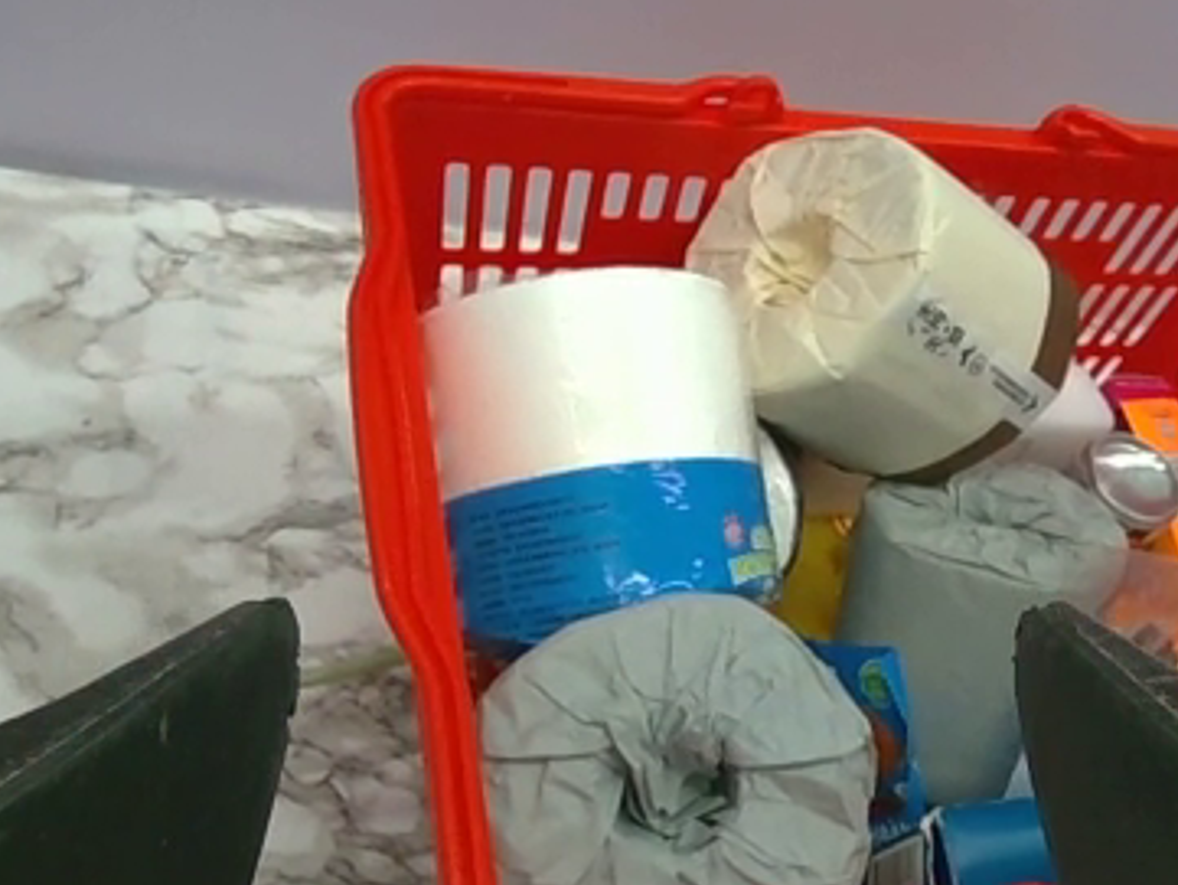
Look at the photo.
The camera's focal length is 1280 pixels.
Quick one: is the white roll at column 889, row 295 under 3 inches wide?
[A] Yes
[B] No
[B]
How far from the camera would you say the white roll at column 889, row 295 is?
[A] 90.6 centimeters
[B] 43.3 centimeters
[B]
